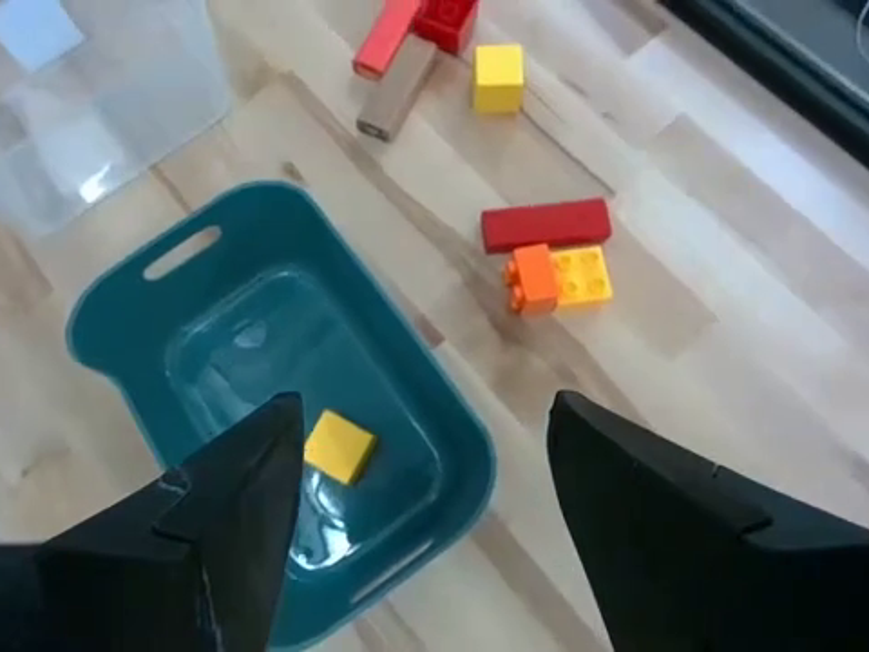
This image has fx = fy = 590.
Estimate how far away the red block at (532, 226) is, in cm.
35.5
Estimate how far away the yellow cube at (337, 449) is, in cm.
30.0
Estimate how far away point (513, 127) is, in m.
0.394
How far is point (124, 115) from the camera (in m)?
0.355
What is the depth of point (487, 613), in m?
0.316
